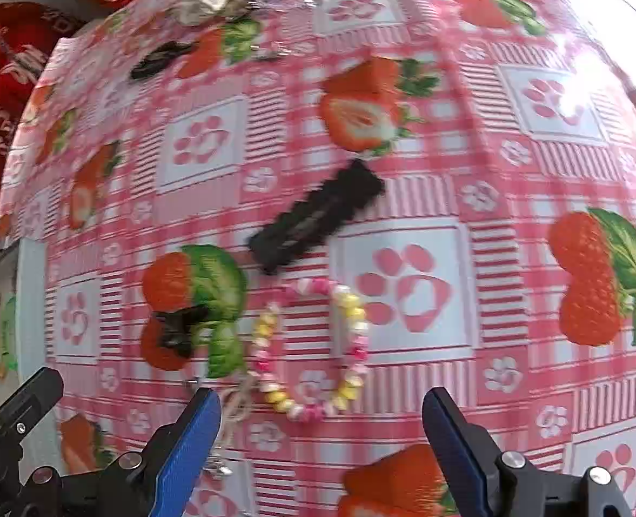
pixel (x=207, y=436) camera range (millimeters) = 90
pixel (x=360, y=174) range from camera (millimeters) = 179
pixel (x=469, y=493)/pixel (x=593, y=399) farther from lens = pixel (x=593, y=399)
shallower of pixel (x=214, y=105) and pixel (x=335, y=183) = pixel (x=335, y=183)
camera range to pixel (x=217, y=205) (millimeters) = 206
